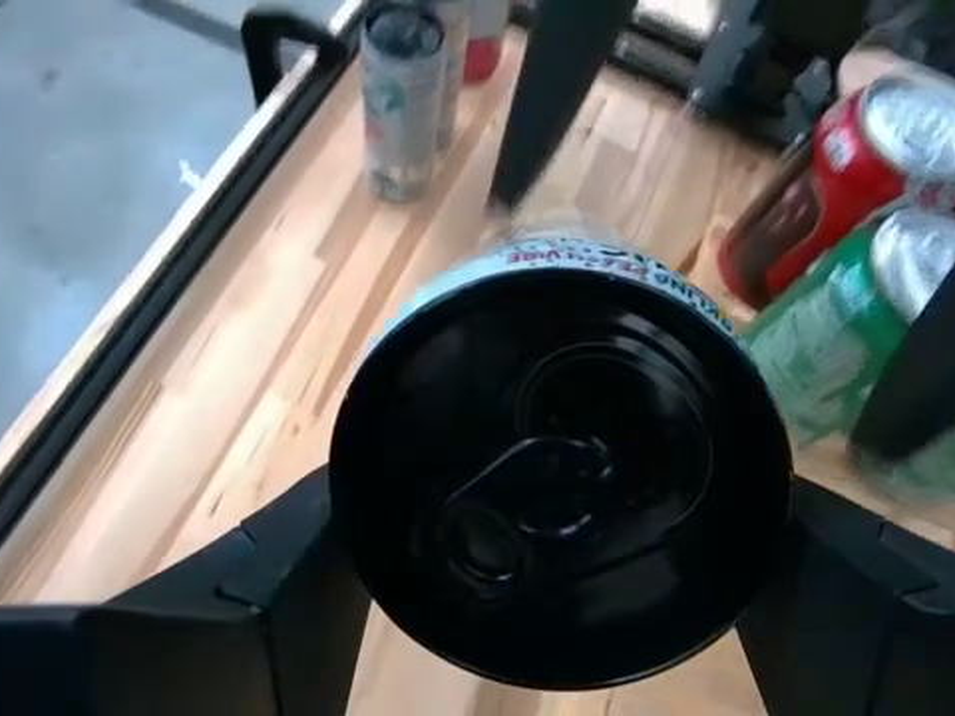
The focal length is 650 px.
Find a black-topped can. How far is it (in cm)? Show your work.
Position in the image: (562, 468)
Edges: (439, 277), (673, 663)
Size in pixels = √((673 − 439)² + (663 − 277)²) = 451 px
True size ≈ 5.6 cm
Distance from the camera = focal length × true size / size in pixels = 650 × 5.6 / 451 = 8.1 cm
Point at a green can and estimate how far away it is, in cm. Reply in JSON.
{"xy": [826, 335], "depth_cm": 25.0}
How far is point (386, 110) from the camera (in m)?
0.453
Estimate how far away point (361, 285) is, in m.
0.519
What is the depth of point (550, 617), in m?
0.084
